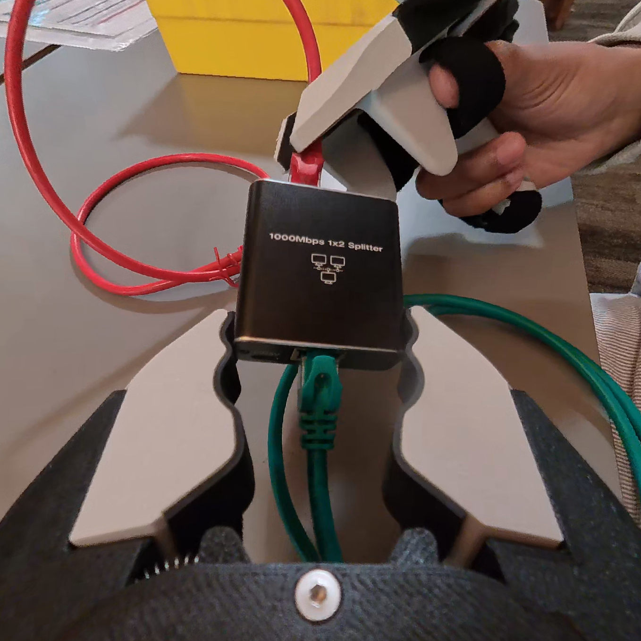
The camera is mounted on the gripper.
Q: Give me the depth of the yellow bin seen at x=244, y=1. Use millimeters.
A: Approximately 356mm
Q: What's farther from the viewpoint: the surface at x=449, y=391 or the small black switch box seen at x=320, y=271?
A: The small black switch box seen at x=320, y=271
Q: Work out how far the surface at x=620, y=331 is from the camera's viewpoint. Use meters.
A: Approximately 0.299m
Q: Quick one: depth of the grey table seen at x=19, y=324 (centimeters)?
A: Approximately 22.9cm
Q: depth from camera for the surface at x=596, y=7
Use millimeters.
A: Approximately 2507mm
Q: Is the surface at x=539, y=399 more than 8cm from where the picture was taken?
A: Yep
